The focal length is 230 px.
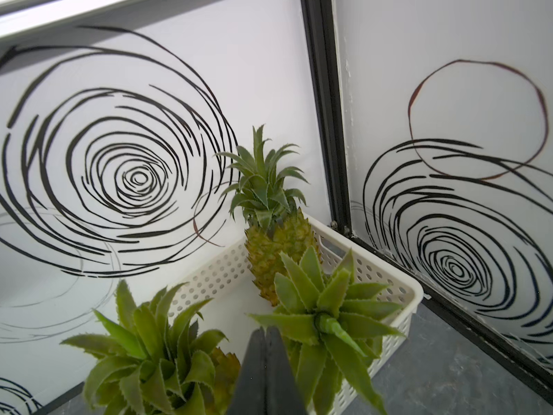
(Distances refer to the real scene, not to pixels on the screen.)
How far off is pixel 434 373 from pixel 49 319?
1.703 feet

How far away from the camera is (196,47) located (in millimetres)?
287

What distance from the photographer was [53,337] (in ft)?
1.116

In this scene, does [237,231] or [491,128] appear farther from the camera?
[237,231]

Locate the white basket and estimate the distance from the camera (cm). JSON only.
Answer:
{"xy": [403, 287], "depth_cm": 27.1}

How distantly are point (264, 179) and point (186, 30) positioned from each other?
0.638ft

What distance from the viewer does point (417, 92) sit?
0.894 ft

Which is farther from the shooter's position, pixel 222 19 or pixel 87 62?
pixel 222 19

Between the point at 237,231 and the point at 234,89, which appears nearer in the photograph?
the point at 234,89

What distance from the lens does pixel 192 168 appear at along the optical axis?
342 mm

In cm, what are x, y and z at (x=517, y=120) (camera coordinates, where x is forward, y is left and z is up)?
(21.0, -20.7, 7.0)

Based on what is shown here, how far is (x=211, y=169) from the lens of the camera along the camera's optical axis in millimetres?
356

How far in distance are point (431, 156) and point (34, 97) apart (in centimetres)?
45.7

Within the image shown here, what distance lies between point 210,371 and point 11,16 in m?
0.329

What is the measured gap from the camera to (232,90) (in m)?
0.327

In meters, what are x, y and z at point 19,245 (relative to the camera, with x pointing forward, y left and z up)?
(0.278, 0.329, -0.046)

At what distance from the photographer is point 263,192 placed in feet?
0.878

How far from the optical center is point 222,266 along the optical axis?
0.400 meters
